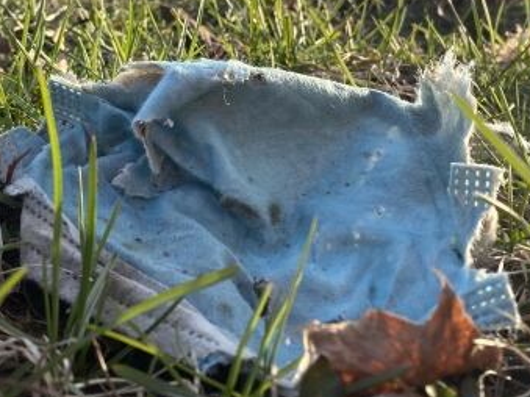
Operator: Estimate how far from the lens the tattered face mask at x=261, y=199 is. A rough figure will do. Write numbers in words.
Robot: Seventeen inches
Operator: Compared with the dead leaf at x=405, y=346, is the point at x=288, y=141 closer to the camera? True or false?
Robot: False
Operator: please estimate depth for the point at x=119, y=118
A rough figure will do. Write numbers in words.
Robot: Eighteen inches
Operator: What's the z-distance of the point at x=183, y=385 from the camera? A rough figure will do. Write numbers in words.
Robot: Fourteen inches
